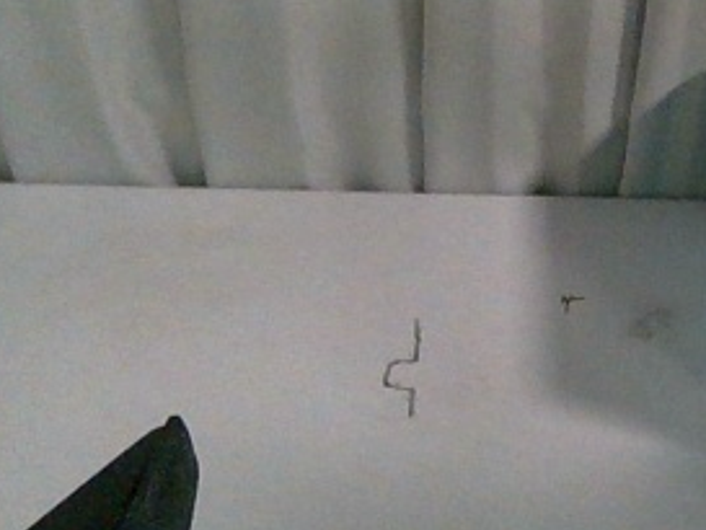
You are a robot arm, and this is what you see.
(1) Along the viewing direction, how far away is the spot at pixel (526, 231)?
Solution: 59.2 centimetres
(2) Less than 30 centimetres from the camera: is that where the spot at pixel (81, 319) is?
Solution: nope
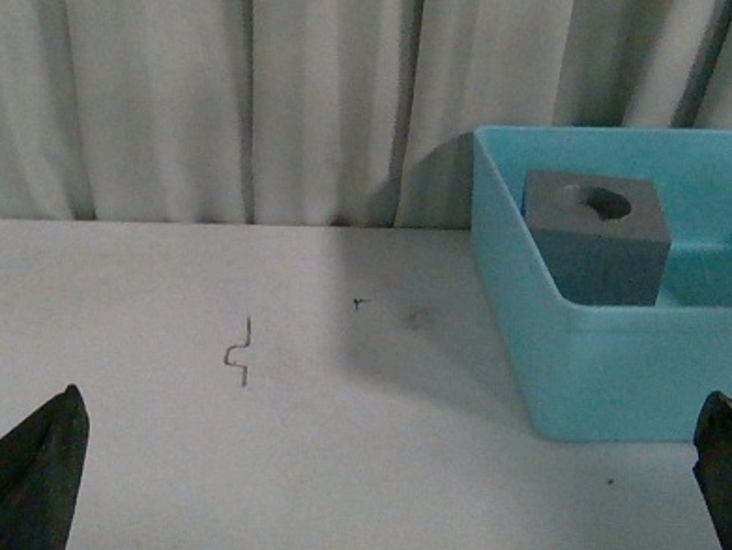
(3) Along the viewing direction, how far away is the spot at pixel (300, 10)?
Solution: 50.8 centimetres
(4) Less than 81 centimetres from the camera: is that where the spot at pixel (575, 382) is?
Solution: yep
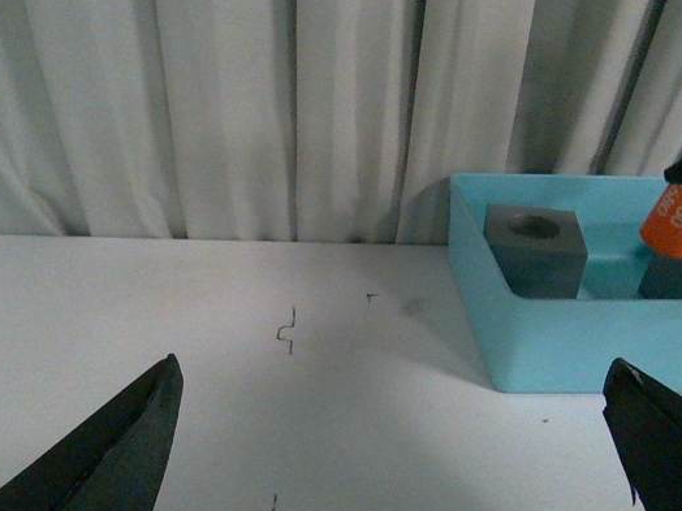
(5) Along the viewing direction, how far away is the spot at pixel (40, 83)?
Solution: 52.5 centimetres
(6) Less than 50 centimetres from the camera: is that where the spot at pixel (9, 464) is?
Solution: yep
